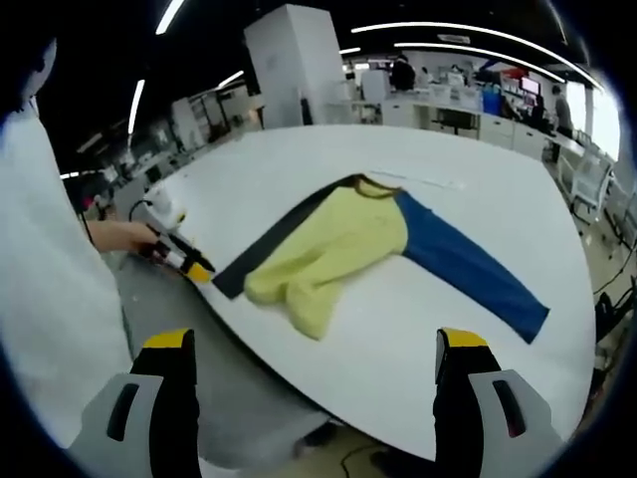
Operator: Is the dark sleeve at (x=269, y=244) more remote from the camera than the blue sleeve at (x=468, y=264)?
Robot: Yes
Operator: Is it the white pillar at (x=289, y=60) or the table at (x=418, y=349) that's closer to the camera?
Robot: The table
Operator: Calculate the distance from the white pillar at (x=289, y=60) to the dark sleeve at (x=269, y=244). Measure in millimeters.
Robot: 3100 millimeters
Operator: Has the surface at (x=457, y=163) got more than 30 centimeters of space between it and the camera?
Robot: Yes
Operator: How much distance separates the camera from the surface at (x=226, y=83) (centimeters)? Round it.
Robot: 470 centimeters
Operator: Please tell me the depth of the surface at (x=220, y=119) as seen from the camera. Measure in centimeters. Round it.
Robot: 522 centimeters
